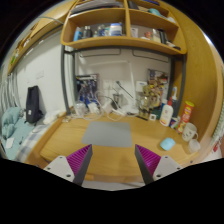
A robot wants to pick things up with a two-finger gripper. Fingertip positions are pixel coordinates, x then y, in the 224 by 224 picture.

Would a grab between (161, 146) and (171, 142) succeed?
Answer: No

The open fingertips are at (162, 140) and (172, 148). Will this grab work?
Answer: Yes

